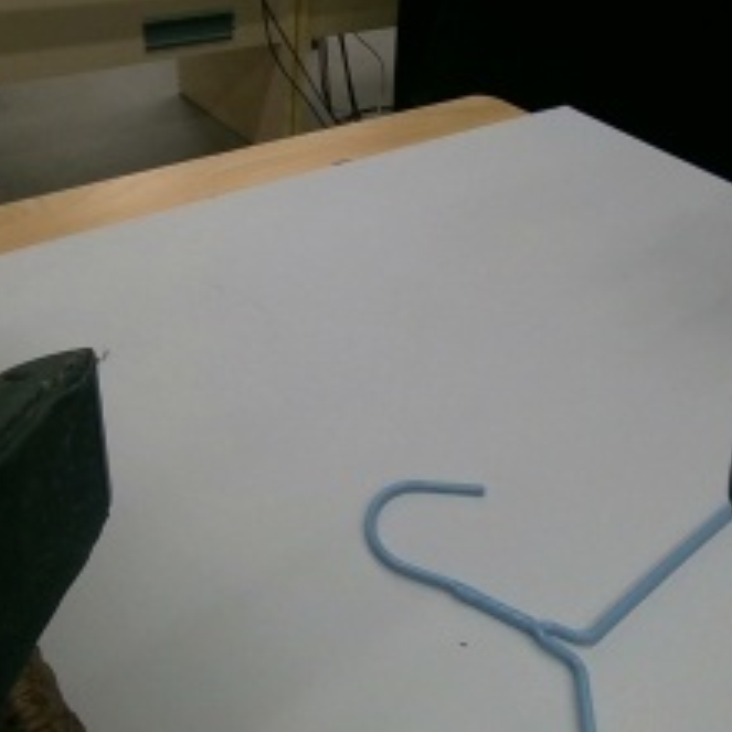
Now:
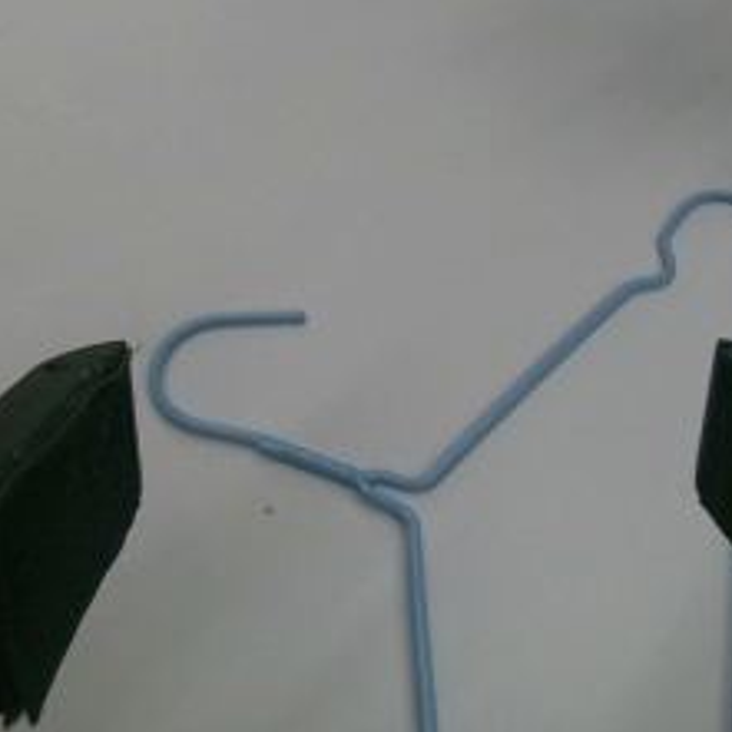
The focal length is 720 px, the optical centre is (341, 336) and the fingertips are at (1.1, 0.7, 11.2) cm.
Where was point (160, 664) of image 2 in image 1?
out of view
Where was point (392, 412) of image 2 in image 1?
[559, 575]
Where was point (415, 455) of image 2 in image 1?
[580, 613]
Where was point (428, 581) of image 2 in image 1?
[597, 721]
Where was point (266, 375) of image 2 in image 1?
[456, 534]
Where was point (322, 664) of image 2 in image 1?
out of view
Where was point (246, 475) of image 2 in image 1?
[444, 614]
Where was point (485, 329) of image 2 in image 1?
[632, 515]
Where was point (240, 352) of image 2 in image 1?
[434, 513]
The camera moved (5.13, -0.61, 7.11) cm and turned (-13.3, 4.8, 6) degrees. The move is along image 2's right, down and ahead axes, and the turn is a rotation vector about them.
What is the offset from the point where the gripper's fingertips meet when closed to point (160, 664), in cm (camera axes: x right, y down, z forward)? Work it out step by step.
Match in image 1: out of view, so can't triangulate
Estimated depth: about 18.2 cm
Right of the camera = (x - centre x) * depth / focal length = (160 - 341) * 18.2 / 720 = -4.6 cm
Down from the camera = (y - centre y) * depth / focal length = (664 - 336) * 18.2 / 720 = 8.3 cm
From the fingertips = (right, down, depth) - fingertips = (-4.6, 8.3, 18.2) - (1.1, 0.7, 11.2) = (-5.7, 7.6, 7.0) cm
Would the fingertips close on that exact spot? no
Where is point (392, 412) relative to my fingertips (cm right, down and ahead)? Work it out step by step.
Match in image 1: (559, 575)
Lens distortion: small
Corrected for the turn = (559, 575) rotated by (13.3, -4.8, -6) degrees = (500, 378)
Parallax in x = 500 - 392 = 108 px
Pixels from centre = 500 - 341 = 159 px
Depth = (focal length * move right - pixels from centre * move ahead) / parallax = (720 * 5.13 - 159 * 7.11) / 108 = (3693.6 - 1130.49) / 108 = 2563.11 / 108 = 23.7 cm
Right of the camera = (x - centre x) * depth / focal length = (392 - 341) * 23.7 / 720 = 1.7 cm
Down from the camera = (y - centre y) * depth / focal length = (412 - 336) * 23.7 / 720 = 2.5 cm
From the fingertips = (right, down, depth) - fingertips = (1.7, 2.5, 23.7) - (1.1, 0.7, 11.2) = (0.6, 1.8, 12.5) cm
Would the fingertips close on that exact spot? no
